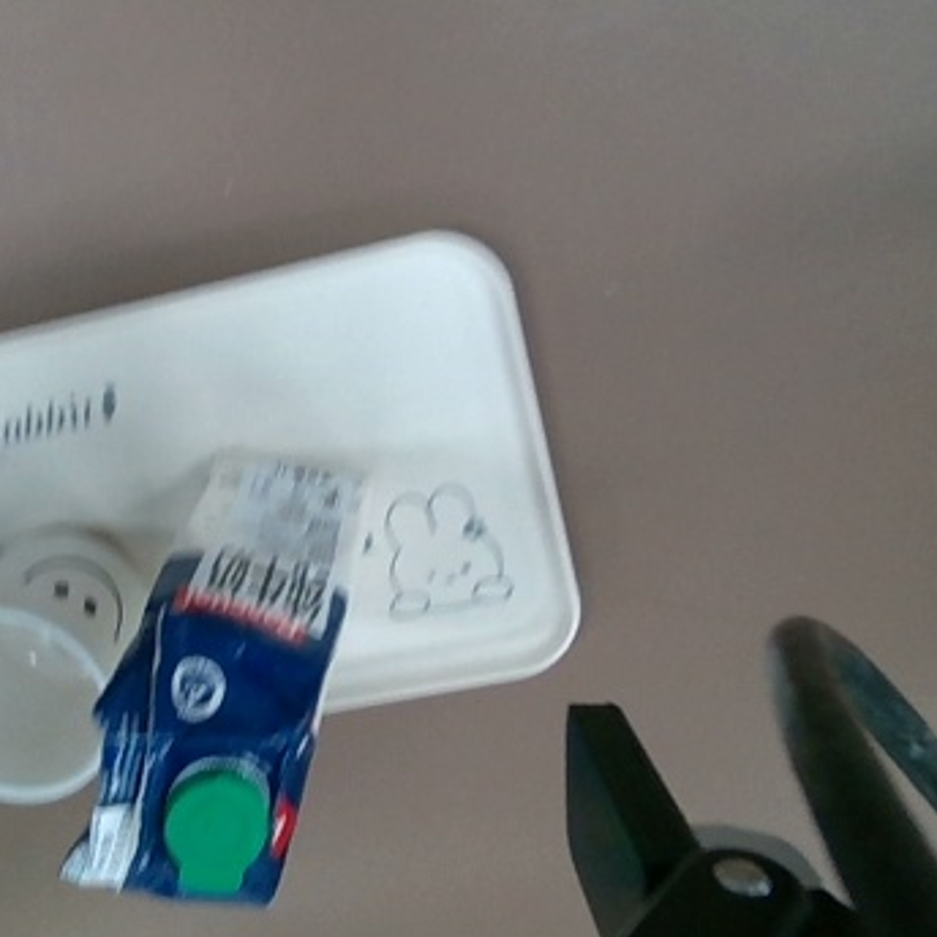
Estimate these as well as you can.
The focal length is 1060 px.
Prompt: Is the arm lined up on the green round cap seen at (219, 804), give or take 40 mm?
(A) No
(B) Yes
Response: A

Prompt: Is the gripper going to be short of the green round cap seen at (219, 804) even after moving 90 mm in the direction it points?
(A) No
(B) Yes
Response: B

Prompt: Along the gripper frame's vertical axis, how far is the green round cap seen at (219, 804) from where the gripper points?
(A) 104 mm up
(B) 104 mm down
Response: B

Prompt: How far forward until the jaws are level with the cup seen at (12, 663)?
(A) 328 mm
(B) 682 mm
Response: A

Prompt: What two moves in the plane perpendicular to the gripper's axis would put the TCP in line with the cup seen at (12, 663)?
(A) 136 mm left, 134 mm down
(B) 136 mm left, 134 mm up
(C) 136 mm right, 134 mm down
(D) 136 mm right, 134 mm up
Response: A

